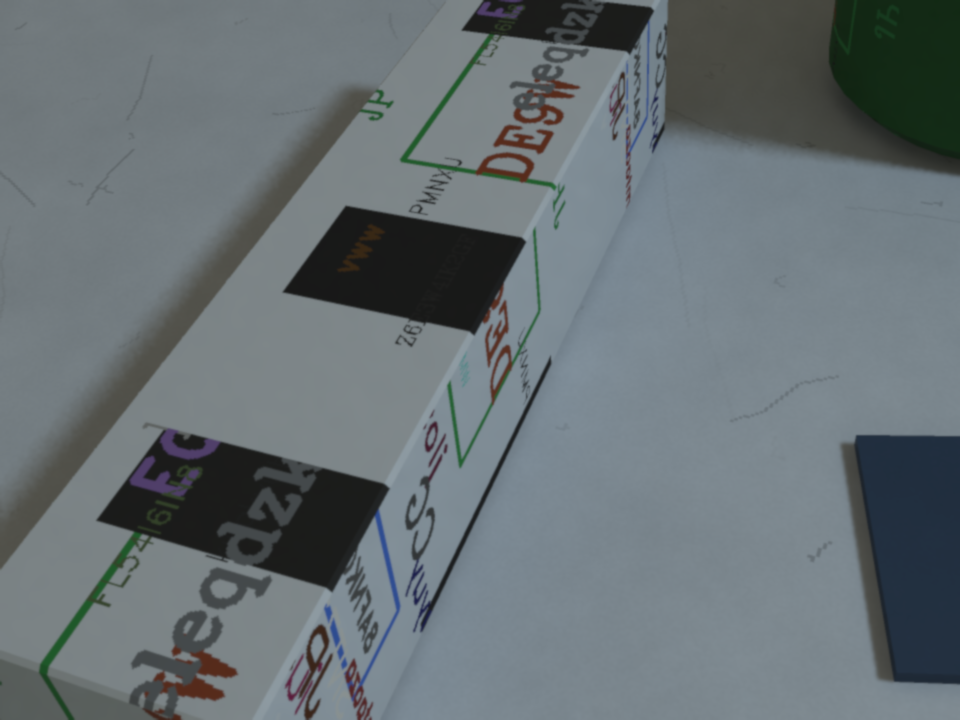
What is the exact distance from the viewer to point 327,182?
0.23 meters

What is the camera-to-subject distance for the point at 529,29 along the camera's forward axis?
263 millimetres

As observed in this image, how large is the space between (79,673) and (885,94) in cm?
21.4

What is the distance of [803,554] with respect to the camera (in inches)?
8.20

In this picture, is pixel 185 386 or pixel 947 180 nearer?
pixel 185 386

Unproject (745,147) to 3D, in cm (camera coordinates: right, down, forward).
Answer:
(6.3, -5.1, 29.3)

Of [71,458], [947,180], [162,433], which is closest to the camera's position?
[162,433]

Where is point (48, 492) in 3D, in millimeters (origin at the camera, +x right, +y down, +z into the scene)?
(-82, 25, 233)

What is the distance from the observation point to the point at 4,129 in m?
0.33

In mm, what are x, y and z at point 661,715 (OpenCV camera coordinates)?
(28, 55, 189)

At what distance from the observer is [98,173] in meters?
0.31

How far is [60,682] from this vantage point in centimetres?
15.8

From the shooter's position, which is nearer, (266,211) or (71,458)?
(71,458)

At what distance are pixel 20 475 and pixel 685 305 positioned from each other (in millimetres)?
137

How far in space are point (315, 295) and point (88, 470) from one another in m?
0.05

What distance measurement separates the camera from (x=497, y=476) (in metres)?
0.23

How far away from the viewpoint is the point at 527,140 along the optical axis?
233mm

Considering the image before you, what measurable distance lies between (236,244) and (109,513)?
0.12 meters

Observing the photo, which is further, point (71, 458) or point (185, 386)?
point (71, 458)

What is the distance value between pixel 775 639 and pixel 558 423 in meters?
0.06

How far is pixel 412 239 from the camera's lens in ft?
0.70

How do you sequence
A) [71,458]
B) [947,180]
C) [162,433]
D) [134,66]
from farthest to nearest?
[134,66] > [947,180] > [71,458] > [162,433]
